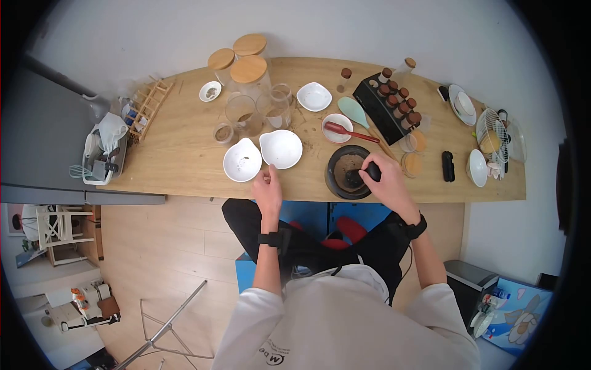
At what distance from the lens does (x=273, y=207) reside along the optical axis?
1.428ft

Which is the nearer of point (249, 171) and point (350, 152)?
point (350, 152)

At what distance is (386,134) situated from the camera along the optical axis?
1.648ft

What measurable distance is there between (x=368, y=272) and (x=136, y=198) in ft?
5.559

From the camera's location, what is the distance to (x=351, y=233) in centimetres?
78.8

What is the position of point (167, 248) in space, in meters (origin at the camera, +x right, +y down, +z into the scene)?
(-0.985, 0.531, 1.349)

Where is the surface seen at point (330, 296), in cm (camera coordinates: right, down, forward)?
(10.9, 24.6, 36.3)

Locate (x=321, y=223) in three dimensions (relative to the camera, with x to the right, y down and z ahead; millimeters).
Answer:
(222, 207, 1038)

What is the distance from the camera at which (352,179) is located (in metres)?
0.432

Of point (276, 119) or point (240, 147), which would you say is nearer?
point (276, 119)

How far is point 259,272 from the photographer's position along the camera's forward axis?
391mm

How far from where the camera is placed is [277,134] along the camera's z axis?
0.512 meters

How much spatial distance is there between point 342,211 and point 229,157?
72.8cm

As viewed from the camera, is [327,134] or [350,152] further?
[327,134]

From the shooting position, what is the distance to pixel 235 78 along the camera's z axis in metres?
0.417

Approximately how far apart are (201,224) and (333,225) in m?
0.935

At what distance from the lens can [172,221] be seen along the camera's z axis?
1342mm

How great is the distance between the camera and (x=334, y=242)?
645 mm

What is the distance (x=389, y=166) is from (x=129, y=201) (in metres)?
1.824

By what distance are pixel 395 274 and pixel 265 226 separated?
0.467 metres

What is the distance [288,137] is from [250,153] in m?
0.123
